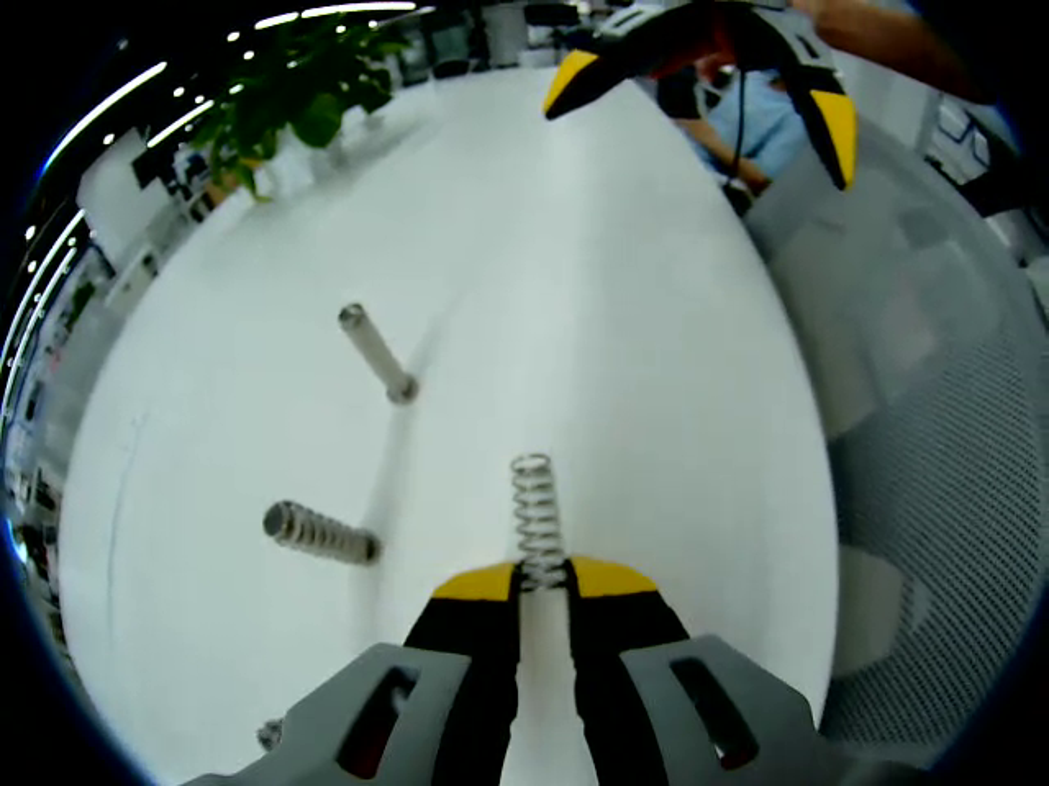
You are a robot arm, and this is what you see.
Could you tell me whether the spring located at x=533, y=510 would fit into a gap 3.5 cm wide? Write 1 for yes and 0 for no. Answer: 1
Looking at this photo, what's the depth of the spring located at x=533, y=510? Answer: The depth is 13.2 cm.
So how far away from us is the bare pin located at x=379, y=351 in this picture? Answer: Depth: 13.6 cm.
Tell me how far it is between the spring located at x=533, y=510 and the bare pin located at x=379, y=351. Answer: About 9.1 cm.
